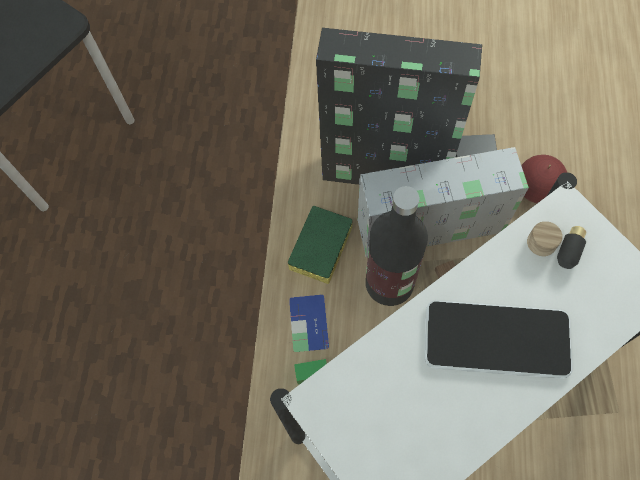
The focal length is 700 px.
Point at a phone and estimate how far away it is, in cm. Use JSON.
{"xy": [498, 339], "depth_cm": 72.0}
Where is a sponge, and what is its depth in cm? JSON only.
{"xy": [320, 244], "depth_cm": 107.9}
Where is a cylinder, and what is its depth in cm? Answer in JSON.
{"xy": [544, 238], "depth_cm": 74.5}
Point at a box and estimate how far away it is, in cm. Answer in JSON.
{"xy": [449, 195], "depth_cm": 96.3}
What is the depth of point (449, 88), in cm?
87.2
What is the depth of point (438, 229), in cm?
104.7
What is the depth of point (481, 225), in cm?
106.5
